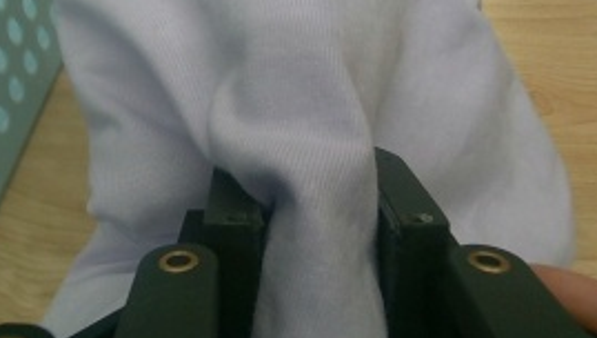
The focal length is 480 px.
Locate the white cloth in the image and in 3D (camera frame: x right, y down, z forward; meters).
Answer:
(296,54), at (-0.001, -0.021, 0.087)

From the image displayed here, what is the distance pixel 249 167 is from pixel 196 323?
0.100 ft

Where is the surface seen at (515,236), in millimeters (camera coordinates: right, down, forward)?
(56, 18, 130)

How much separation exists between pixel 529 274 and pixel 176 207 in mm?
67

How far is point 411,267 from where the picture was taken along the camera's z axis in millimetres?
78

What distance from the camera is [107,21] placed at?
0.329ft

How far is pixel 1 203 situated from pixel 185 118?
0.403 ft

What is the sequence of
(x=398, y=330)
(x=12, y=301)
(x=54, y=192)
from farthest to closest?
(x=54, y=192) > (x=12, y=301) > (x=398, y=330)

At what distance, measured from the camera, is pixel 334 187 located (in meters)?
0.08

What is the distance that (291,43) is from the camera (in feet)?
0.29

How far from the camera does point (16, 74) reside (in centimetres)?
17.5

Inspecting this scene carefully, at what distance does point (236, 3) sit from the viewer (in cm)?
9.2

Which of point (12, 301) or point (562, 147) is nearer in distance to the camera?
point (12, 301)

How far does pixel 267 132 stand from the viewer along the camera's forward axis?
84 millimetres

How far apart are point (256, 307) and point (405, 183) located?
0.03m

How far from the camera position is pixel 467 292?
0.07 metres

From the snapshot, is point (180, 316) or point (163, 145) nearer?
point (180, 316)

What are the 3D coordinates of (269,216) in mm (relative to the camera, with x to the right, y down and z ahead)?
(-5, 8, 84)
